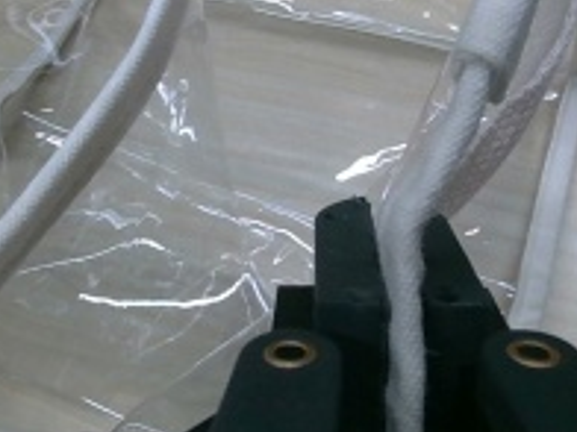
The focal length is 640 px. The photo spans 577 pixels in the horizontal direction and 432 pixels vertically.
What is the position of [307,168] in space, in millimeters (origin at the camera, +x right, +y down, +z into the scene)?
(8, -20, 266)

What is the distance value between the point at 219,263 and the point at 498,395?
0.195m

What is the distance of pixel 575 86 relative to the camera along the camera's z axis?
25.9cm

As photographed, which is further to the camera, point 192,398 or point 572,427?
point 192,398

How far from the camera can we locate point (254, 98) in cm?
28.5

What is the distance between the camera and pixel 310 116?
277 millimetres

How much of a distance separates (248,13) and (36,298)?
161 millimetres

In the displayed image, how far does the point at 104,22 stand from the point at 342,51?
12.3 cm

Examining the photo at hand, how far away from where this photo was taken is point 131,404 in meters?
0.241

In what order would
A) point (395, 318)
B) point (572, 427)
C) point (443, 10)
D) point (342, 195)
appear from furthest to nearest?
1. point (443, 10)
2. point (342, 195)
3. point (395, 318)
4. point (572, 427)

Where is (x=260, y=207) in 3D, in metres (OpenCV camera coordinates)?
(-0.011, -0.004, 0.263)

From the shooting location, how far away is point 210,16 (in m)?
0.310

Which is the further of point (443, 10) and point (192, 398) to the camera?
point (443, 10)

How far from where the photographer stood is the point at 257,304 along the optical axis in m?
0.247

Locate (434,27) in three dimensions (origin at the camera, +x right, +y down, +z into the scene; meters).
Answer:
(0.066, -0.085, 0.285)

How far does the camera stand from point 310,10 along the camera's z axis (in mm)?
302

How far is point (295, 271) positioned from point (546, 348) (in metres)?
0.177

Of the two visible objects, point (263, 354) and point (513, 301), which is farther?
point (513, 301)

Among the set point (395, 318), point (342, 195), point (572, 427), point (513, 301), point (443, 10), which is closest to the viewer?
point (572, 427)

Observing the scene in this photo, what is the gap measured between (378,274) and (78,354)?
0.644 feet

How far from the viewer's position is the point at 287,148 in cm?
27.2

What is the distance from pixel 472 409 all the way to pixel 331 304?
0.072 feet

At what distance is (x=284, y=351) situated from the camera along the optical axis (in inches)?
2.95
